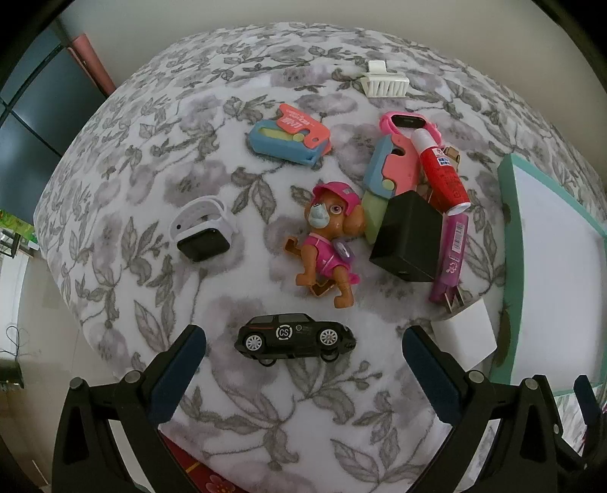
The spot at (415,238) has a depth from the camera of 13.1 centimeters.
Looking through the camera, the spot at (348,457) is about 12.7 centimeters away.
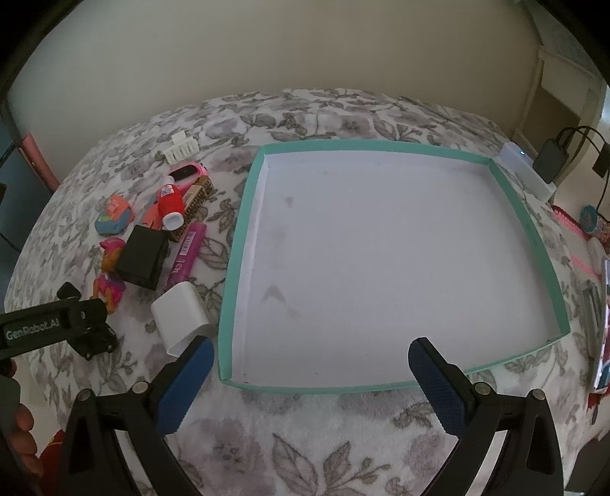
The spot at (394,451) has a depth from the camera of 11.5 centimeters.
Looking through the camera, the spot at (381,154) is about 23.3 centimeters away.
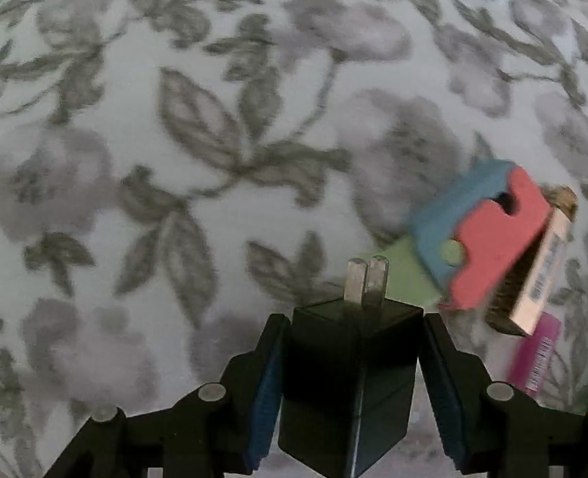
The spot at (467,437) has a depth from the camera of 6.3 centimeters.
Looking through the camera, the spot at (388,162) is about 15.5 centimeters away.
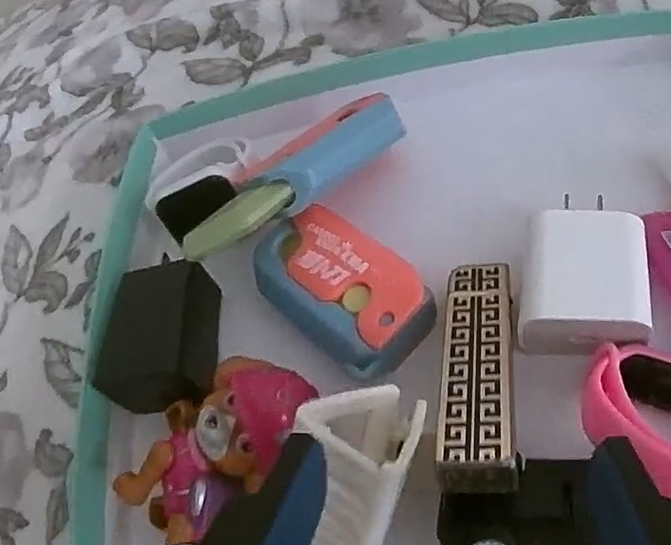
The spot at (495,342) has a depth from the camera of 16.6 centimeters.
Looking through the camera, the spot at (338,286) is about 20.1 centimeters away.
